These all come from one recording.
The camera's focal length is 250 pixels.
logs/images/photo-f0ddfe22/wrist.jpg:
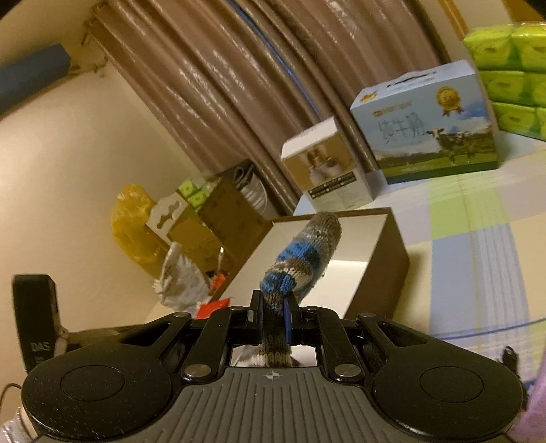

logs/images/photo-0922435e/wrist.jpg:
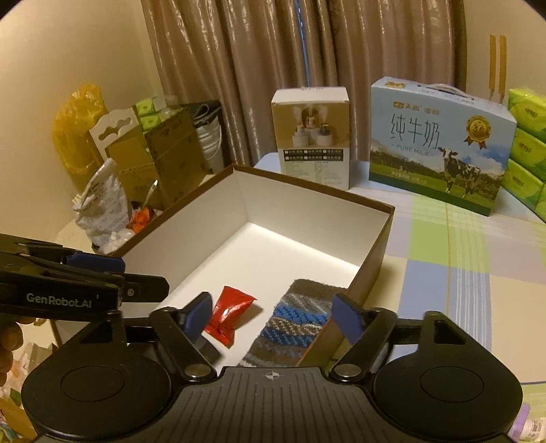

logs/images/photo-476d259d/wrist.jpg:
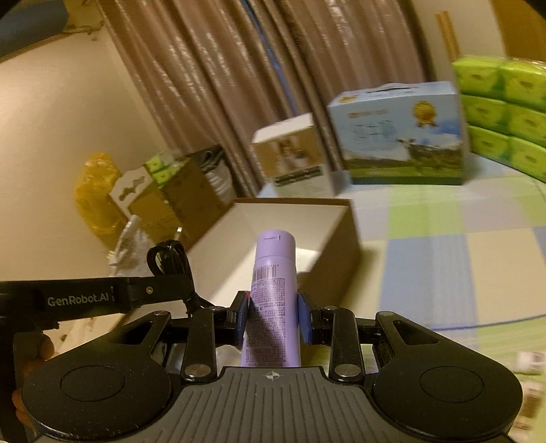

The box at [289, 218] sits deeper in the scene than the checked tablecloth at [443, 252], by 9.9 cm.
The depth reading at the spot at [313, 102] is 125.1 cm.
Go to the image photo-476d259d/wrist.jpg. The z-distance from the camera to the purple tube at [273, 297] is 13.1 cm.
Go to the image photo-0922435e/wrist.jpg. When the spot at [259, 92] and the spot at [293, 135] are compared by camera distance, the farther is the spot at [259, 92].
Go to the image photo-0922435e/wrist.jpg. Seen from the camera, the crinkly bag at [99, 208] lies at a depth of 85.9 cm.
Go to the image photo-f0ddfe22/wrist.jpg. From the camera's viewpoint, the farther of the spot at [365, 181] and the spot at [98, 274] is the spot at [98, 274].
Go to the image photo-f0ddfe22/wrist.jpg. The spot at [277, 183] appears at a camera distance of 165.8 cm.
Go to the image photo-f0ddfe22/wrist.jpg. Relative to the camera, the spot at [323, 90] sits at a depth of 117.8 cm.
